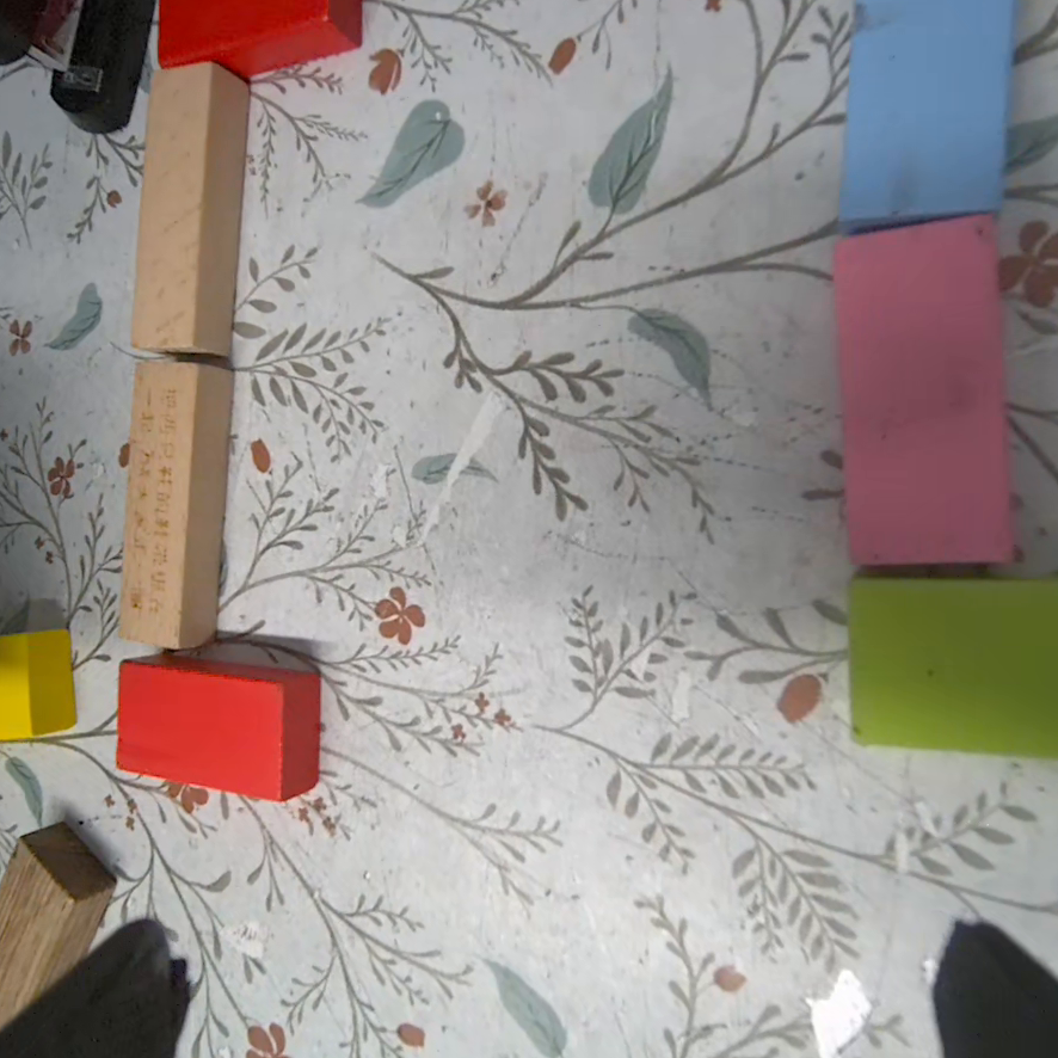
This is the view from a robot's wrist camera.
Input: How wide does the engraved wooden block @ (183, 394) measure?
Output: 2.7 cm
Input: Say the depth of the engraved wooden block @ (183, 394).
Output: 22.5 cm
